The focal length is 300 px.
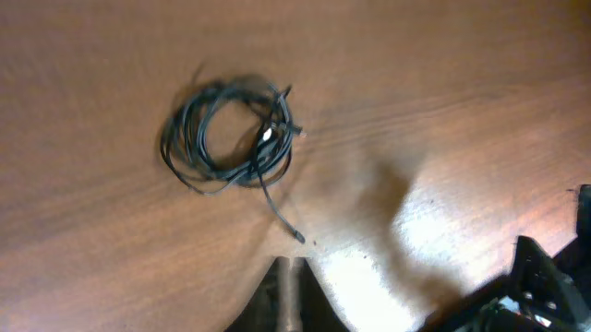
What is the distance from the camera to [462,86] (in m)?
0.478

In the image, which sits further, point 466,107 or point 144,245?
point 466,107

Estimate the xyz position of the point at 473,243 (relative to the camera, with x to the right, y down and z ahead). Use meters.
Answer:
(0.298, 0.129, 0.502)

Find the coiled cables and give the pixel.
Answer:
(231, 136)

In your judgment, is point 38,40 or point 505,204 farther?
point 505,204

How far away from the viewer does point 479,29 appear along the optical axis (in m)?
0.489

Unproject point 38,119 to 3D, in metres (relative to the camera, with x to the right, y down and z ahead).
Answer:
(-0.239, -0.044, 0.275)

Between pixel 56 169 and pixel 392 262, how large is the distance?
0.423 meters

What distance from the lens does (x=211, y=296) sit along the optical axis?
1.117 feet

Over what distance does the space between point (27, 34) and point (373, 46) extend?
38.1 cm

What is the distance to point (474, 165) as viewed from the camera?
49.6 centimetres

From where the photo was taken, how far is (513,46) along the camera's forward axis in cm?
52.4

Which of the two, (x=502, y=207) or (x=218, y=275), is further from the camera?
(x=502, y=207)

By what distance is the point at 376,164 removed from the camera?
420 mm

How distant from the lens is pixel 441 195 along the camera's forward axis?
0.470m

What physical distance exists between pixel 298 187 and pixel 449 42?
33.4cm

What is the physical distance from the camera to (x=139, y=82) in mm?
306

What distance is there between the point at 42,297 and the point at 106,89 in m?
0.207
